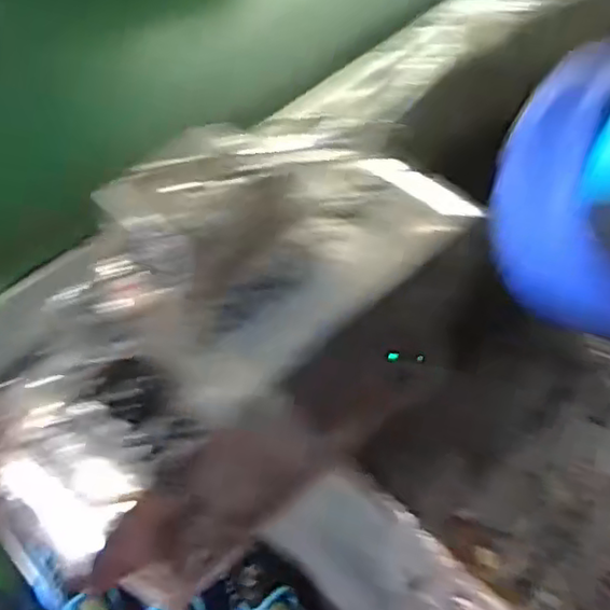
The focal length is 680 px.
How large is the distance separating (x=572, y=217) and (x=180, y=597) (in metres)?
0.310

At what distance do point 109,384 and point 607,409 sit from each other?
425 millimetres

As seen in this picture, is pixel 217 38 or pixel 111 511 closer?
pixel 111 511

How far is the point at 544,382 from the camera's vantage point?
56.3cm

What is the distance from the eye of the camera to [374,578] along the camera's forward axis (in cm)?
63.9

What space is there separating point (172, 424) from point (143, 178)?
116mm

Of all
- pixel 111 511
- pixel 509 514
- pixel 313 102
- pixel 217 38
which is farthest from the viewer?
pixel 217 38

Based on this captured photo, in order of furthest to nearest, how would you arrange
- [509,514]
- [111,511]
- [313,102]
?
[509,514] > [313,102] > [111,511]

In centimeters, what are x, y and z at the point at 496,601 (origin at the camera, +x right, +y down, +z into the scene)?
(12.1, 19.7, 46.7)

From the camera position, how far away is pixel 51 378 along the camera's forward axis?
11.08 inches

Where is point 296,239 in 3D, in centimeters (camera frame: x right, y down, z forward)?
(-0.6, -3.0, 33.1)

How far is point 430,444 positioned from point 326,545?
0.767 feet

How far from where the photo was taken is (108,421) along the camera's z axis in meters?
0.271

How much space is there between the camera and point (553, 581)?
18.87 inches

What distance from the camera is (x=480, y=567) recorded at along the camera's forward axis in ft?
1.544

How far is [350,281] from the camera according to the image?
1.052ft

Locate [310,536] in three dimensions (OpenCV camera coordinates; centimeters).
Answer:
(0.2, 24.0, 70.3)

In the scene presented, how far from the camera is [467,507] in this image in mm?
493

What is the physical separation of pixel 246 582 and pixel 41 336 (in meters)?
0.527

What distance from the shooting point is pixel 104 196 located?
12.31 inches

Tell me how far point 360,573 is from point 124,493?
1.506 feet

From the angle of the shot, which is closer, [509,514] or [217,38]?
[509,514]
